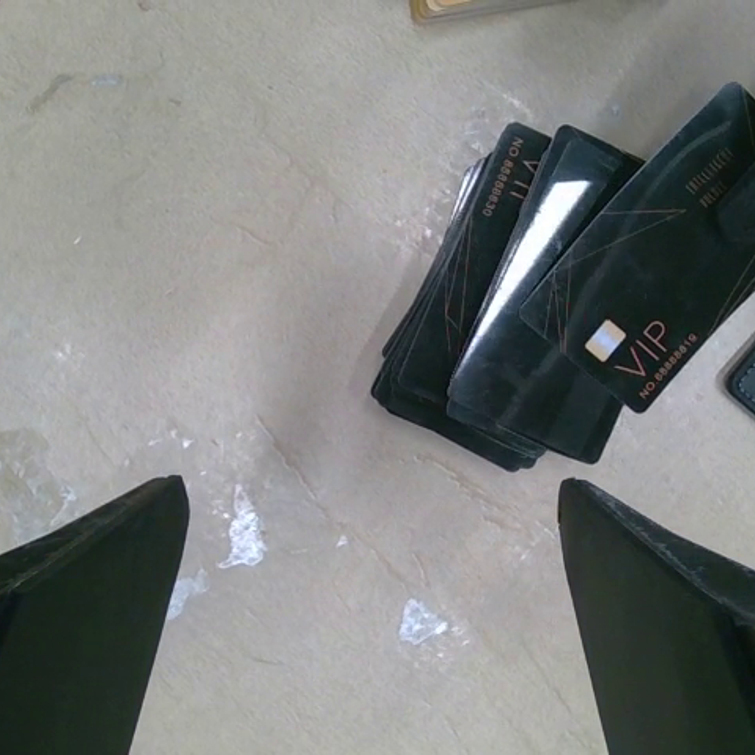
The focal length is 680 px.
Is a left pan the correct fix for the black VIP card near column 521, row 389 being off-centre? no
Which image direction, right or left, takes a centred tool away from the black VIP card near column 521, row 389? left
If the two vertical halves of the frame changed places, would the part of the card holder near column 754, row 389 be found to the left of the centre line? yes
